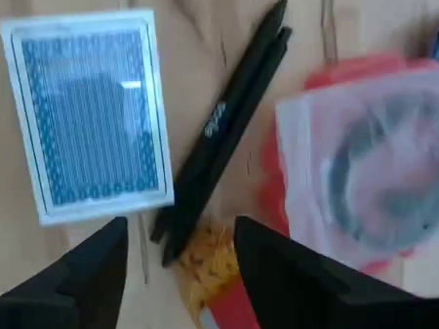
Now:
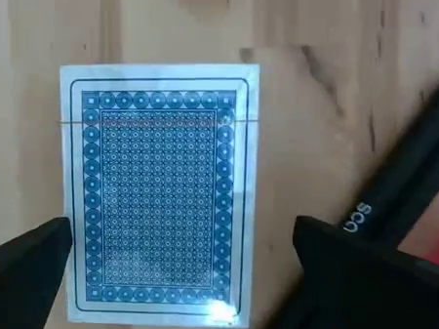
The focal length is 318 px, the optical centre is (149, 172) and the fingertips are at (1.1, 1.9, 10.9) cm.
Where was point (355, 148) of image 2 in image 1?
[214, 64]
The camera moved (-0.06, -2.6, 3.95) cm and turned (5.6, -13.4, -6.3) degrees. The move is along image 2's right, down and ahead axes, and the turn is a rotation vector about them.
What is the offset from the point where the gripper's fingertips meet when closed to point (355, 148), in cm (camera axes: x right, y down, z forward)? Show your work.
Match in image 1: (214, 64)
Lens distortion: small
With the camera's turn undone = (214, 64) rotated by (-5.6, 13.4, 6.3) degrees = (305, 103)
Shift in x = 305 − 355 = -50 px
Pixels from centre = 305 − 149 = 156 px
Depth = (focal length × move right − pixels from centre × move ahead) ÷ shift = (318 × (-0.06) − 156 × 3.95) ÷ (-50) = (-19.08 − 616.2) ÷ (-50) = -635.28 ÷ (-50) = 12.7 cm
Right of the camera = (x − centre x) × depth ÷ focal length = (355 − 149) × 12.7 ÷ 318 = 8.2 cm
Down from the camera = (y − centre y) × depth ÷ focal length = (148 − 172) × 12.7 ÷ 318 = -1.0 cm
Offset = (right, down, depth) − fingertips = (8.2, -1.0, 12.7) − (1.1, 1.9, 10.9) = (7.1, -2.9, 1.8) cm
Between the fingers? no
